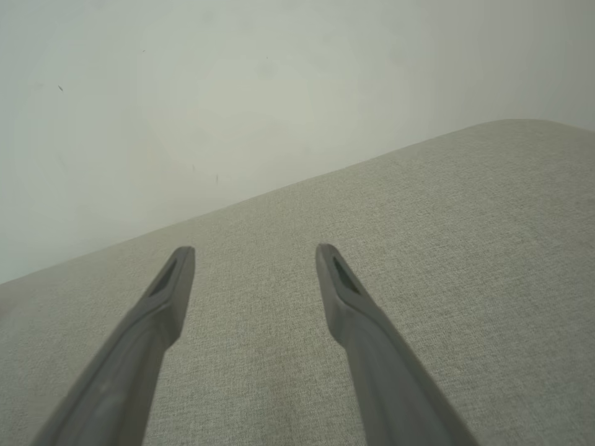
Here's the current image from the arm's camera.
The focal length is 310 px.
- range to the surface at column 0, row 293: 43 centimeters.
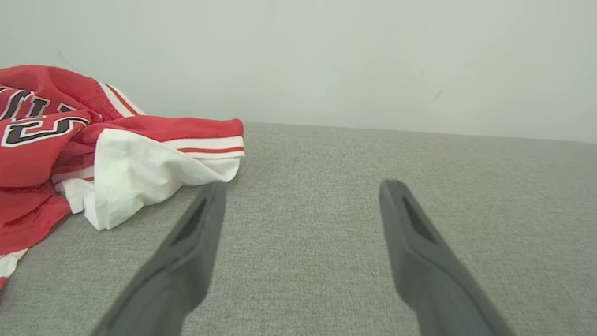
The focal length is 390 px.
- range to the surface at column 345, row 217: 30 centimeters.
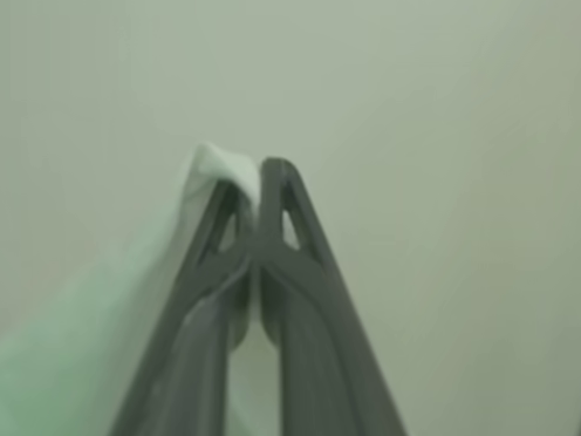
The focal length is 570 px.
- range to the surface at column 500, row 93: 82 centimeters.
